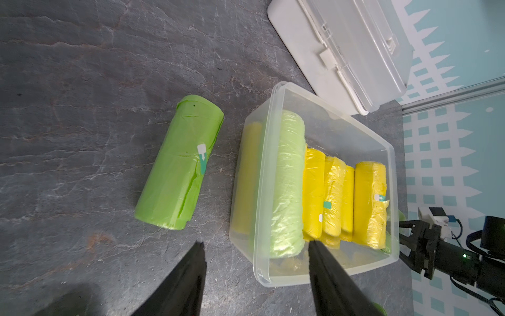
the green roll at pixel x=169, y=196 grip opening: 0.047 metres
